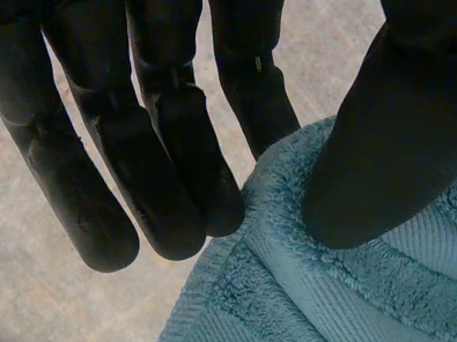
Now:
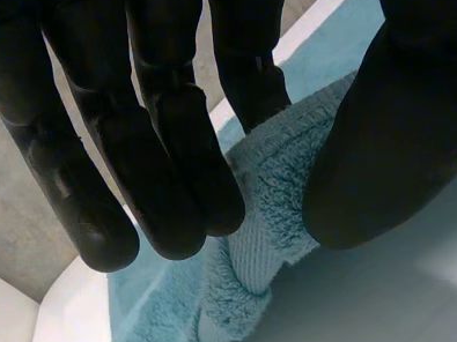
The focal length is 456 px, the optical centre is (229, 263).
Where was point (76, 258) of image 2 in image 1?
out of view
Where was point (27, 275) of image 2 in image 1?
out of view
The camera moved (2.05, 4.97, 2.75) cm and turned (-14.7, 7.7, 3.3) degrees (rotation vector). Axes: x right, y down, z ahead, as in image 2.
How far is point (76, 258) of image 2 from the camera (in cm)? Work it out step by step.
In image 1: out of view, so can't triangulate
Depth ≈ 66.1 cm
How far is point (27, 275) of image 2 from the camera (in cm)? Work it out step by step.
In image 1: out of view, so can't triangulate
Depth ≈ 65.7 cm
